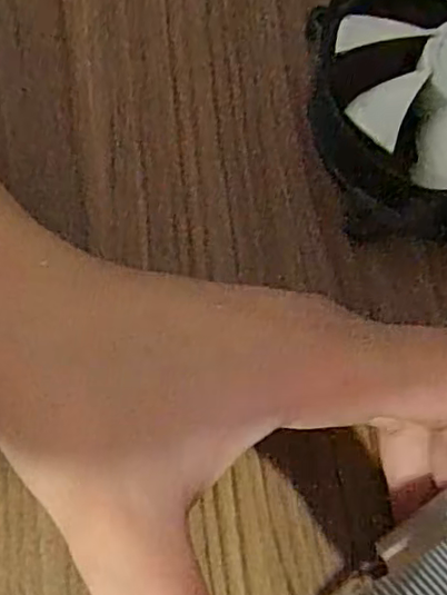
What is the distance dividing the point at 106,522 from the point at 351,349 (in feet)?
0.190

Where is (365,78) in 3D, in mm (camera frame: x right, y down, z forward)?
(42, -65, 222)

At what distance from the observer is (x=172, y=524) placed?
123 mm

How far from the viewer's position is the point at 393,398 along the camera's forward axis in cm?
13.9

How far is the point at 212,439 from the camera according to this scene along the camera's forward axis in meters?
0.134

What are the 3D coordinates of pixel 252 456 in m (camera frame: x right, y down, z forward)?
(0.008, 0.046, 0.196)

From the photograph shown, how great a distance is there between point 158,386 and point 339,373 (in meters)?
0.036

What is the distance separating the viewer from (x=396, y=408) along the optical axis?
0.141m

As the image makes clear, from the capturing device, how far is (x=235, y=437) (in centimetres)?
13.6

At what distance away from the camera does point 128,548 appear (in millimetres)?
120

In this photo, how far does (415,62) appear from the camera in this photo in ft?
0.729

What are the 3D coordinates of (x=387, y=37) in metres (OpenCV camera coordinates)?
(0.049, -0.077, 0.222)

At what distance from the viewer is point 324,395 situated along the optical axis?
13.8 centimetres

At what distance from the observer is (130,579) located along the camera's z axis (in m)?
0.118
